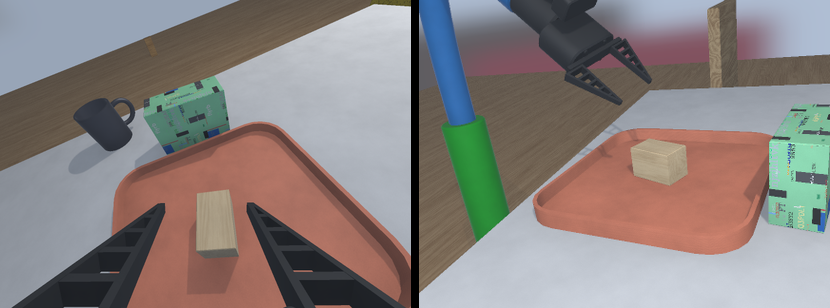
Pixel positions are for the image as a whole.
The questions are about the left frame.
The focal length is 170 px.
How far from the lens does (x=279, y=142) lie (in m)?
0.273

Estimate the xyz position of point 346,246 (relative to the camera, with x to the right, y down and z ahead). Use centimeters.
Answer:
(14.2, 9.3, 17.2)

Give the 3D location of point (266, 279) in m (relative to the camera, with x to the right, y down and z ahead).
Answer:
(0.061, 0.125, 0.169)

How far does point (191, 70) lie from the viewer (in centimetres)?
213.7

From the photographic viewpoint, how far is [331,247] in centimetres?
17.4

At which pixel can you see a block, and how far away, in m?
(216,225), 0.173 m

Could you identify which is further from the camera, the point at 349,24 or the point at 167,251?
the point at 349,24

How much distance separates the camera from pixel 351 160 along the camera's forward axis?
230 millimetres

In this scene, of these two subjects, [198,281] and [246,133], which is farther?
[246,133]

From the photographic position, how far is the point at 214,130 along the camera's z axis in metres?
0.298

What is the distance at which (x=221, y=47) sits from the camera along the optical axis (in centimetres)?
240.8

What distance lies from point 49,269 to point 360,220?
1.257 ft

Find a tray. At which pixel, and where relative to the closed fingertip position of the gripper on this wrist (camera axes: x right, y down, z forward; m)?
(265, 182), offset (0.083, 0.005, 0.123)

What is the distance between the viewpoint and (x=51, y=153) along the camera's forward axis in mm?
405

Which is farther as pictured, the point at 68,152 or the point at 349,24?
the point at 349,24

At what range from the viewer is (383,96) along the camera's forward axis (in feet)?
0.947

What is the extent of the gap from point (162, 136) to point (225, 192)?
0.485ft

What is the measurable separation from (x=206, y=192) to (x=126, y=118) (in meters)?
0.333

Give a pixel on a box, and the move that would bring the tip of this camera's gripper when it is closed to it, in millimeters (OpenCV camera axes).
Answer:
(188, 115), offset (-27, -95, 151)

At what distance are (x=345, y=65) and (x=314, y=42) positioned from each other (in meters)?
0.147

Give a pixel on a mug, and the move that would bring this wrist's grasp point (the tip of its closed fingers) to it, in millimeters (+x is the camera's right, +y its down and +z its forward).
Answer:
[106, 123], offset (-183, -92, 203)
